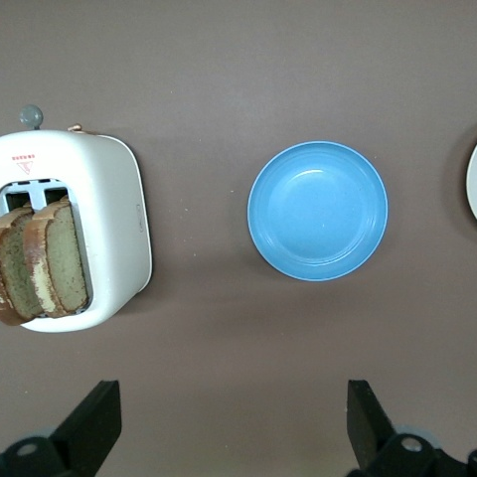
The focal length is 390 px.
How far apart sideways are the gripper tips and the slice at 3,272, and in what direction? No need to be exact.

23 cm left

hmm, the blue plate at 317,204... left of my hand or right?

right

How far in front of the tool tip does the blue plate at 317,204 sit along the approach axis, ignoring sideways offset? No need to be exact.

41 cm

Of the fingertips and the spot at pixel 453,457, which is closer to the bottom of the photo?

the spot at pixel 453,457

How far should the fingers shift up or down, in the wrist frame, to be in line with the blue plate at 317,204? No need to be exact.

8 cm up

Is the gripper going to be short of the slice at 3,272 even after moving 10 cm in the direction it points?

yes

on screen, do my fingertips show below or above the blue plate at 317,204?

below

